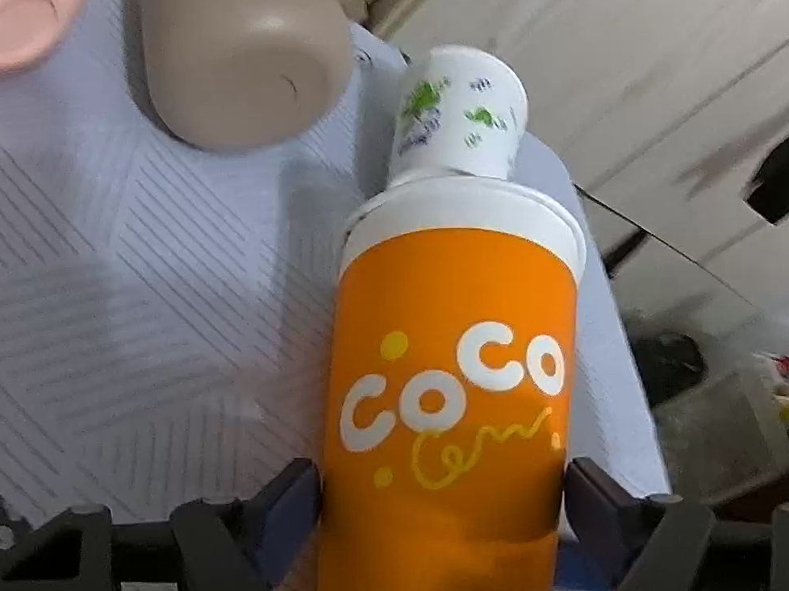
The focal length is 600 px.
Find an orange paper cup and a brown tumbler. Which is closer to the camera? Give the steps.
Orange paper cup: pixel (449, 391), depth: about 14.0 cm
Brown tumbler: pixel (248, 49), depth: about 16.4 cm
Comparison: 14.0 < 16.4
Closer: orange paper cup
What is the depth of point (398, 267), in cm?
15.2
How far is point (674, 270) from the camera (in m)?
1.07
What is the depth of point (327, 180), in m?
0.25
